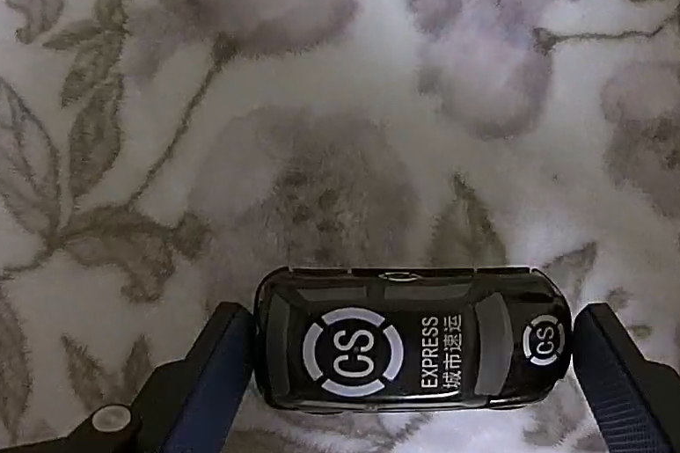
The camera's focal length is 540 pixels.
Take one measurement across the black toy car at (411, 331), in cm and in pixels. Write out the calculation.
Actual size ≈ 3.0 cm
Edge pixels: (411, 269), (412, 412)
Size in the image = √((412 - 411)² + (412 - 269)²) = 143 px
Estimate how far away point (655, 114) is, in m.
0.169
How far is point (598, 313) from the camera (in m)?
0.106
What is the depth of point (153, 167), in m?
0.144
